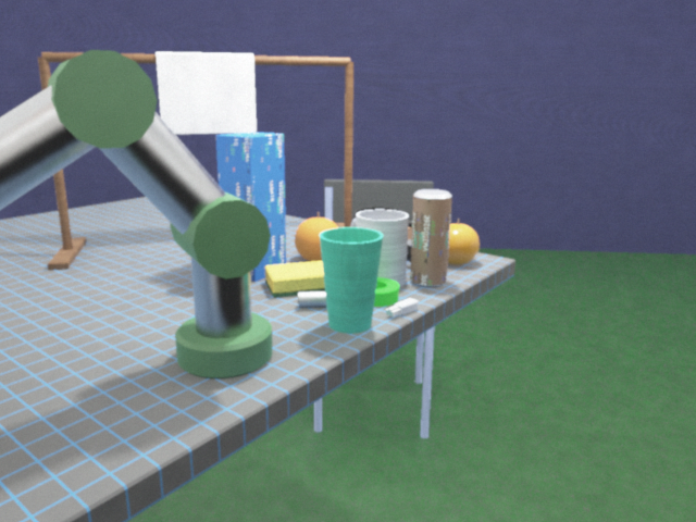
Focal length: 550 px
### What is the distance between the camera and the spot at (134,136)?
a) 17.1 in
b) 25.9 in
a)

### Looking at this photo, what's the depth of the sponge at (295,278)?
a) 29.2 in
b) 13.7 in
a)

### What's the depth of the plug at (402,308) in this frame?
a) 118.0 in
b) 56.3 in
c) 26.9 in
c)

### Tell me how far into the scene the cup at (350,276) sits, measured from the camera.
a) 35.7 in
b) 23.9 in
b)

### Estimate how far from the lens the can at (431,237) is.
a) 16.7 in
b) 30.0 in
b)

